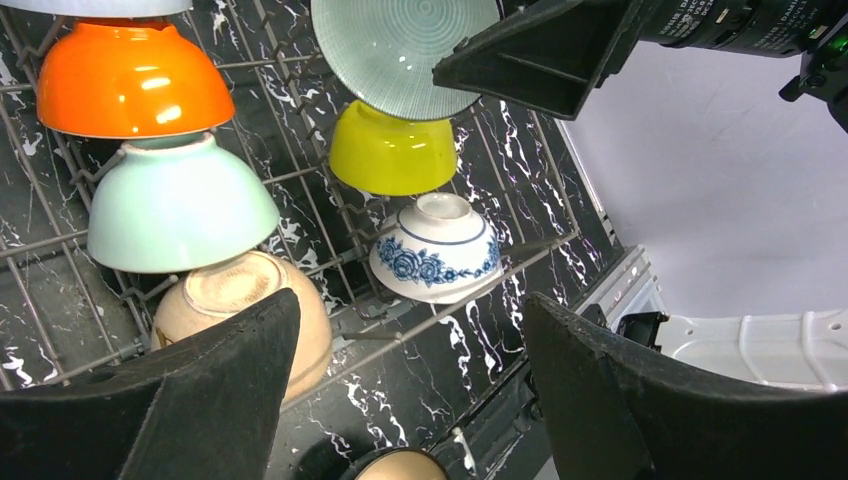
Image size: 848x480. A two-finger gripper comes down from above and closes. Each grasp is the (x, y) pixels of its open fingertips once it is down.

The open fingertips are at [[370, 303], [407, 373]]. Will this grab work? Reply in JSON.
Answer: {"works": false, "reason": "slips"}

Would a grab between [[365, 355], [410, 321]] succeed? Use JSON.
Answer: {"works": true}

